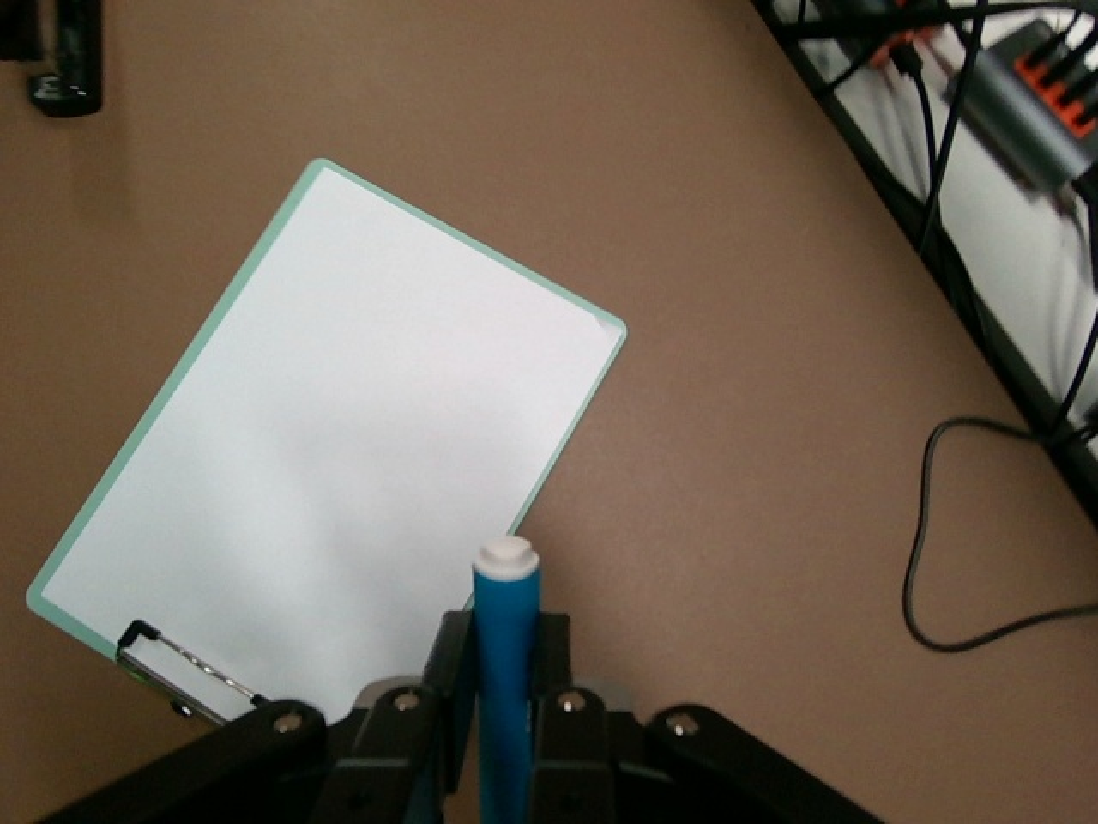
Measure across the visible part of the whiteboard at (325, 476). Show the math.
Real size ≈ 28.2 cm
Opposite edges: (205, 659), (479, 244)
Apparent size = √((479 - 205)² + (659 - 244)²) = 497 px
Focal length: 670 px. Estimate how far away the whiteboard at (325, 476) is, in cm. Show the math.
Distance from the camera = focal length × real size / apparent size = 670 × 28.2 / 497 = 38.0 cm
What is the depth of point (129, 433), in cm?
38.4
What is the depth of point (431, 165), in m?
0.41
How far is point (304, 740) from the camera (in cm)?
10.7
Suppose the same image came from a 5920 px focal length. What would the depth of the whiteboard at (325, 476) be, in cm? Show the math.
Distance from the camera = focal length × real size / apparent size = 5920 × 28.2 / 497 = 335.9 cm
